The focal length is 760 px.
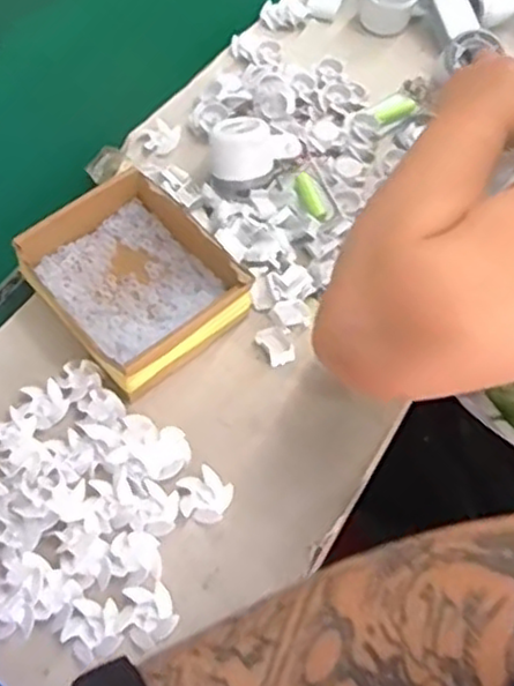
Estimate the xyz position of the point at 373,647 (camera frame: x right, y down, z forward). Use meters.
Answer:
(0.036, 0.097, 0.265)

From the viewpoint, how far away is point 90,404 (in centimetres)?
61.0

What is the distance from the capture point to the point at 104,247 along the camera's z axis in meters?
0.689

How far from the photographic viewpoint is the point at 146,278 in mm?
678

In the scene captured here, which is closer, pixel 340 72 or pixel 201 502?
pixel 201 502

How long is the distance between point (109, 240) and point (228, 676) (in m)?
0.490

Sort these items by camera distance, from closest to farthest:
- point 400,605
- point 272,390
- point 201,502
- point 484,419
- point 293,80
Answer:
point 400,605 < point 201,502 < point 272,390 < point 484,419 < point 293,80

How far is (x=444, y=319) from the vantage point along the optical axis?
1.446 ft

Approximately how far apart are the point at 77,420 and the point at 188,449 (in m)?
0.093

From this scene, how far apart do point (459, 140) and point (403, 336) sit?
16.0 cm

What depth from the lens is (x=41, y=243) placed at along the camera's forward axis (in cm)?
64.4

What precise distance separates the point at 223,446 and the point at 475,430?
277 mm

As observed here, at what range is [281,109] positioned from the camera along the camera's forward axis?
76.9 cm

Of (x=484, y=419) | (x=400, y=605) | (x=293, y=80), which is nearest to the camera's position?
(x=400, y=605)

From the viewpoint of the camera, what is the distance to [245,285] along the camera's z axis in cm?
62.3

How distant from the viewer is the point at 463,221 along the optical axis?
44.5 centimetres

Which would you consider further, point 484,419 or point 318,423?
point 484,419

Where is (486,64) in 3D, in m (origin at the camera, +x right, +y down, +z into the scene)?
(0.176, -0.216, 0.590)

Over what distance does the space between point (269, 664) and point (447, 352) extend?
0.773ft

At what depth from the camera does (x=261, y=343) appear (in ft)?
2.155

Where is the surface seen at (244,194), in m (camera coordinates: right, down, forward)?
(-0.013, -0.143, 0.717)

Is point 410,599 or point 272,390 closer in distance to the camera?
point 410,599

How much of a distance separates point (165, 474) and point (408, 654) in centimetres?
34.4
